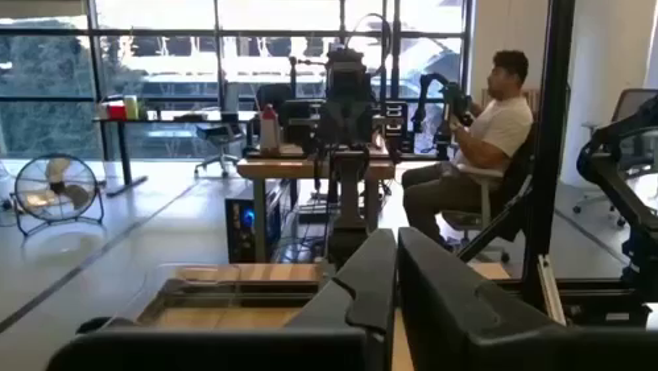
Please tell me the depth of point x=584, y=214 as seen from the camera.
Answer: 349.4 cm.
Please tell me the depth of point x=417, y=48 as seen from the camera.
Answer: 453.1 cm.
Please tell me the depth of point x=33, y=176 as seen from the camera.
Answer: 368.0 cm.
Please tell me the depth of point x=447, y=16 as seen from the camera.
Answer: 445.0 cm.
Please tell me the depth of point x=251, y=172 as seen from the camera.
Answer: 208.3 cm.
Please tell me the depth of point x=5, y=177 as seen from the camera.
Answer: 434.6 cm.
